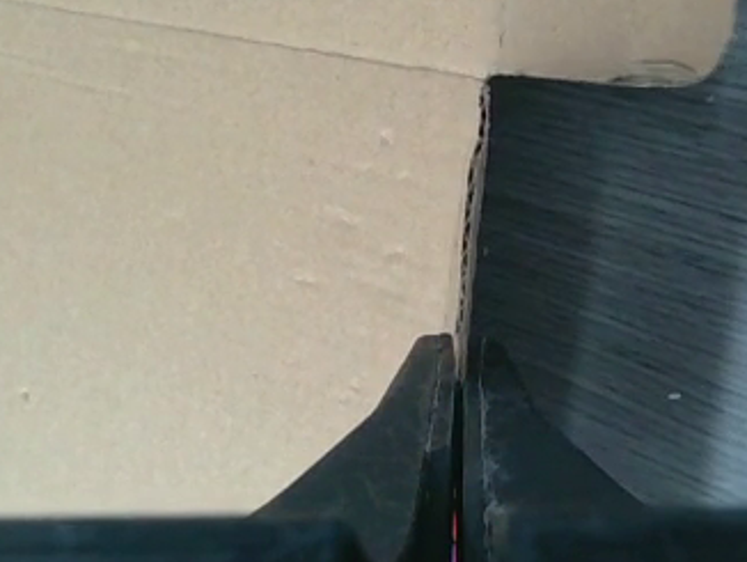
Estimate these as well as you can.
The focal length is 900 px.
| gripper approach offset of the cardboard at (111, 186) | 82 mm |
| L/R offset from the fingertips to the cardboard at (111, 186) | Left: 93 mm |
